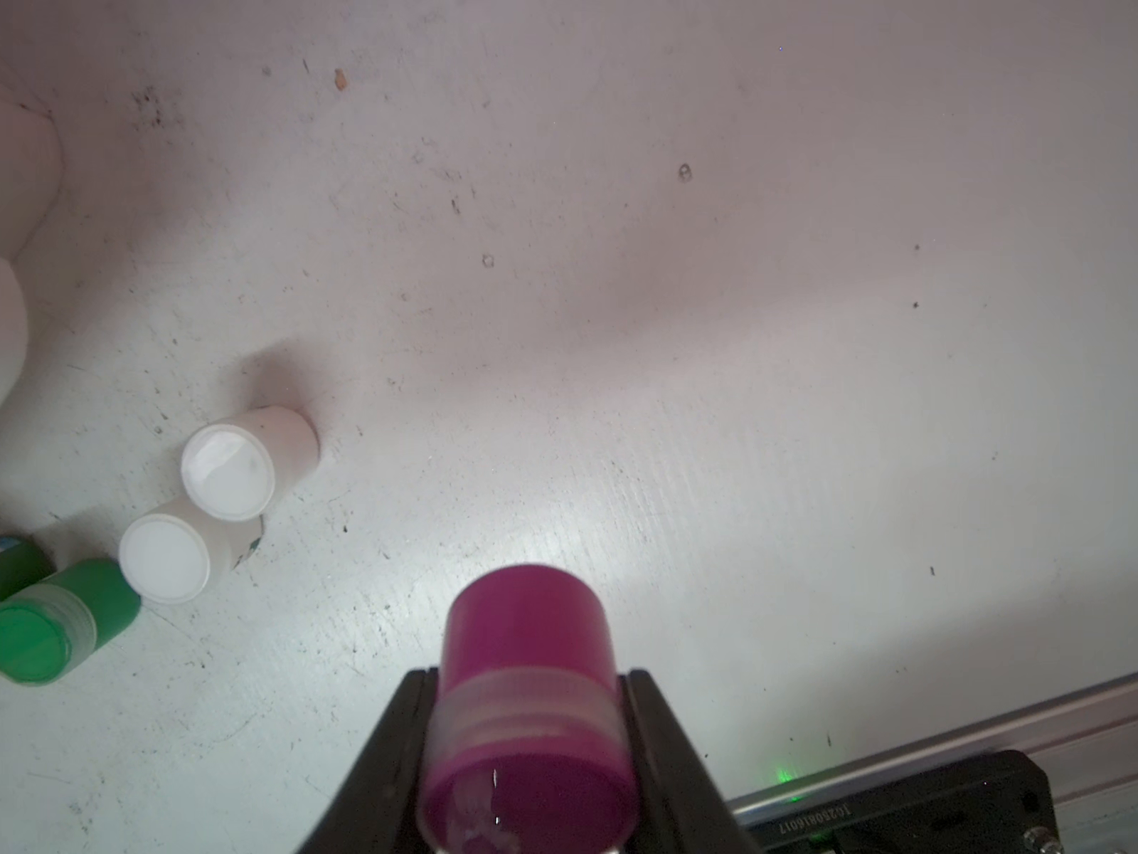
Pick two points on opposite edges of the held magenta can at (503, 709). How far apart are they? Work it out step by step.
Actual span: about 3.0 cm
Edges: (434, 709), (621, 709)
Apparent span = 621 - 434 = 187 px
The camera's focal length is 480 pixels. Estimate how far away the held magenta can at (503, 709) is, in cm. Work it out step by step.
Distance from the camera = focal length * actual span / apparent span = 480 * 3.0 / 187 = 7.7 cm
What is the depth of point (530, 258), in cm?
18.0
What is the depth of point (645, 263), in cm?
18.1
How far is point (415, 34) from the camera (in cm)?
16.7
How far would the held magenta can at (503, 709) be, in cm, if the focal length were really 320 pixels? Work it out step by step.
Distance from the camera = focal length * actual span / apparent span = 320 * 3.0 / 187 = 5.1 cm
